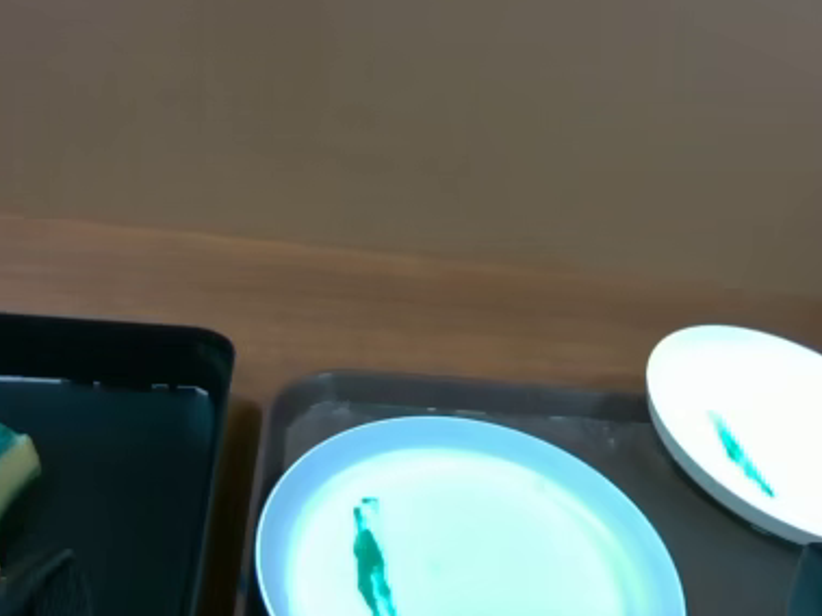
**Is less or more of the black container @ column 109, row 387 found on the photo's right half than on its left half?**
less

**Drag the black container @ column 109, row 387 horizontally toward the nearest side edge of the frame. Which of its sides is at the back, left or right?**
right

